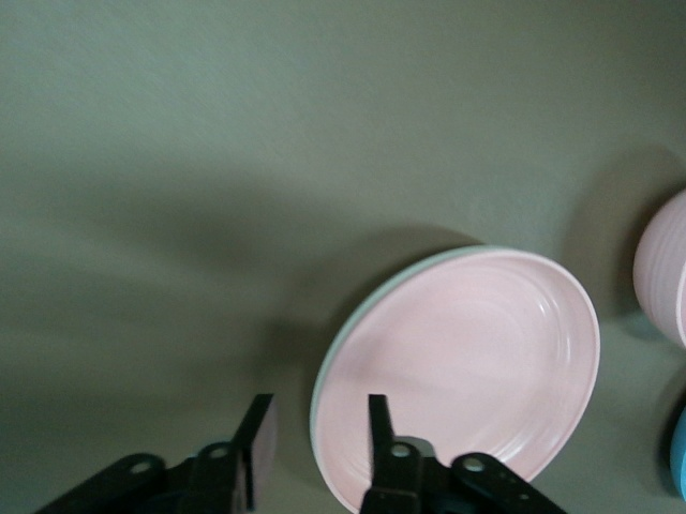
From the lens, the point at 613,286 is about 12.4 inches away.
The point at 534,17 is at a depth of 9.2 inches.
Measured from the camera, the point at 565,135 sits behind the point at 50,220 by 2.9 inches.
